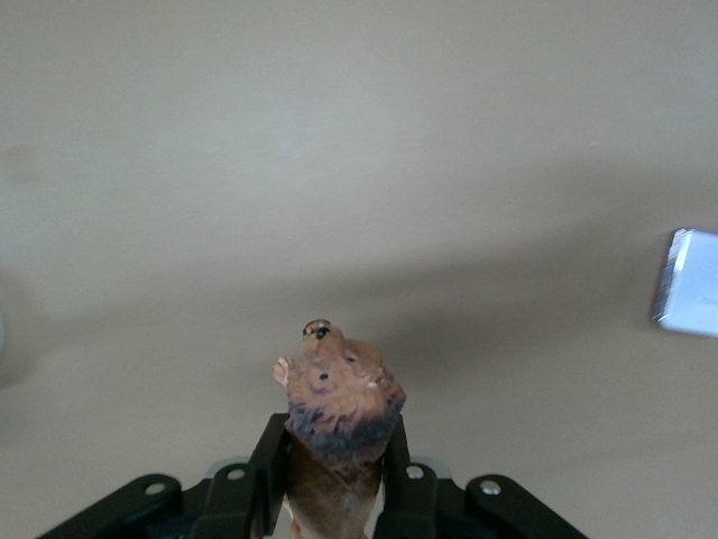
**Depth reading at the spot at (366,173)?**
about 36.0 cm

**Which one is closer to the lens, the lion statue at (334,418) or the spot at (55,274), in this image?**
the lion statue at (334,418)

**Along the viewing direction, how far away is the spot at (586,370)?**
about 39.0 cm

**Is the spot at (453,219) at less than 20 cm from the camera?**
no

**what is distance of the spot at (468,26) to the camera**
about 34.4 cm

